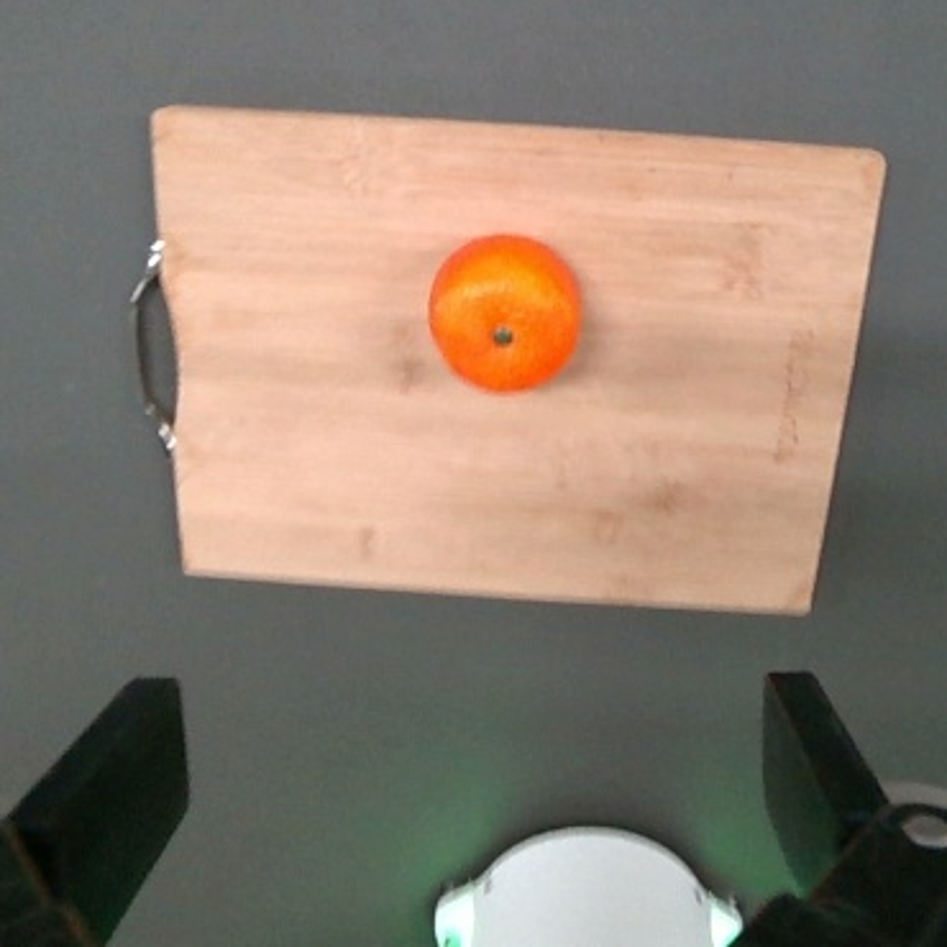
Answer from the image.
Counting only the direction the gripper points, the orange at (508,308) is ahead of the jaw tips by 25.6 centimeters.
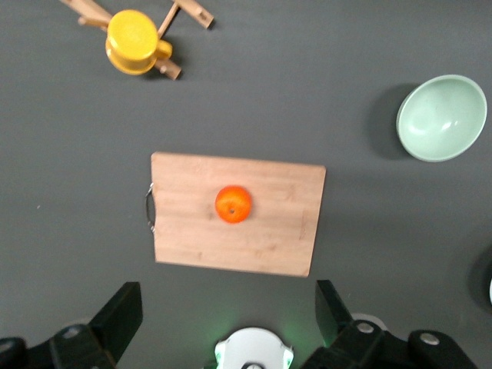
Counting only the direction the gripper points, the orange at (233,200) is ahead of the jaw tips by 36.9 centimeters.
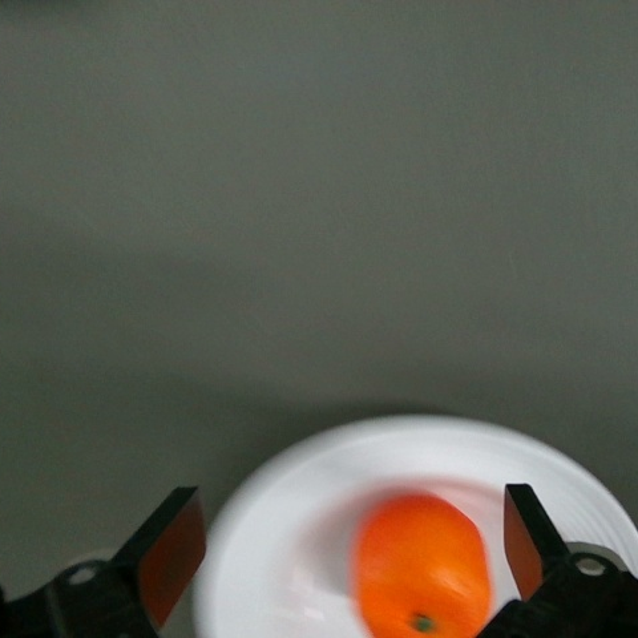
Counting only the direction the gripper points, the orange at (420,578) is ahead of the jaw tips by 4.6 centimeters.
